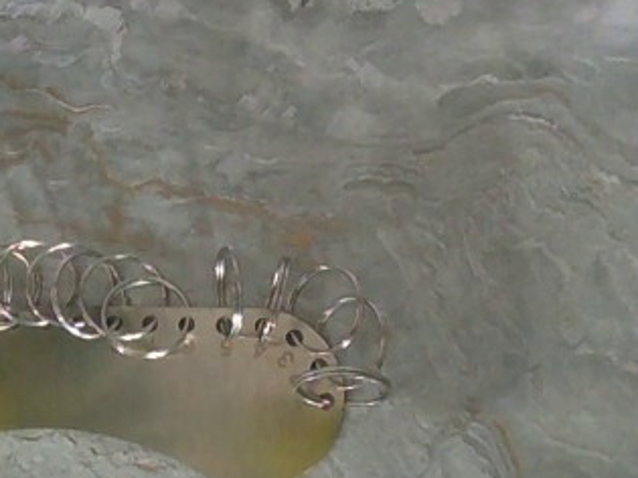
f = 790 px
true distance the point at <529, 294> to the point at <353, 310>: 4 centimetres.
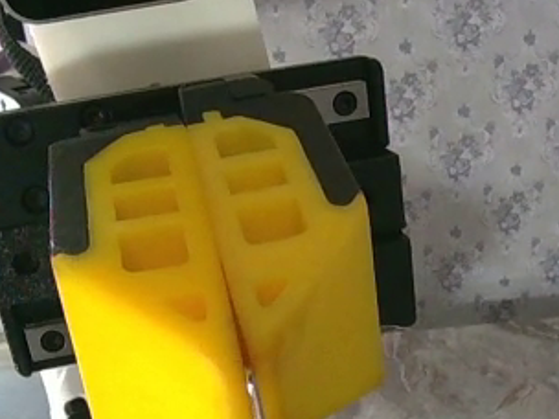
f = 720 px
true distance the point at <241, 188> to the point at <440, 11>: 58 centimetres.
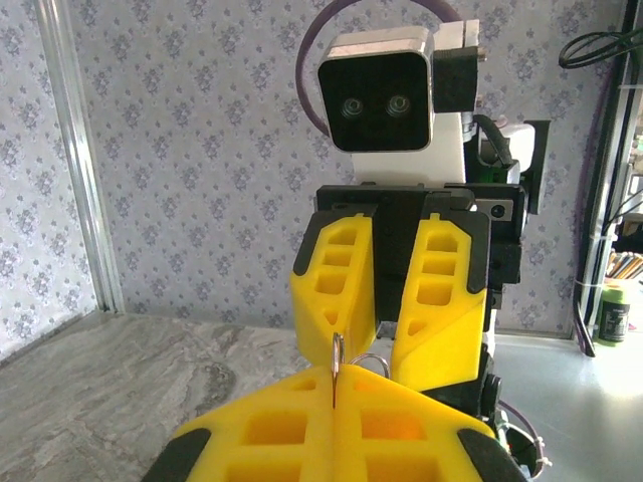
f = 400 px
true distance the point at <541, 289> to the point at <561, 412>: 25 centimetres.
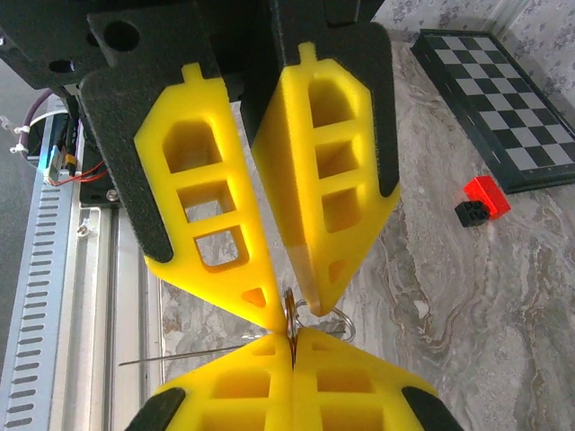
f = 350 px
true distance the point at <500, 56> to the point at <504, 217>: 37 centimetres.
